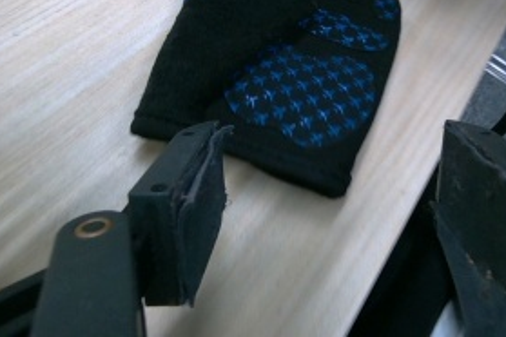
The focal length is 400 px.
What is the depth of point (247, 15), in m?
0.141
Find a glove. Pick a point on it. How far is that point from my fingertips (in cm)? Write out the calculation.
Where the fingertips would meet: pixel (334, 145), depth ≈ 11.4 cm
Glove: pixel (311, 26), depth ≈ 15.3 cm
Ahead = object depth - fingertip depth = 15.3 - 11.4 = 3.9 cm
Right of the fingertips ≈ -0.6 cm
Down from the fingertips ≈ -4.4 cm
Total distance = sqrt(ahead^2 + right^2 + down^2) = sqrt(3.9^2 + (-0.6)^2 + (-4.4)^2) = 5.9 cm
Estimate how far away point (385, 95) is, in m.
0.159
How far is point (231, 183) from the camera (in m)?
0.124
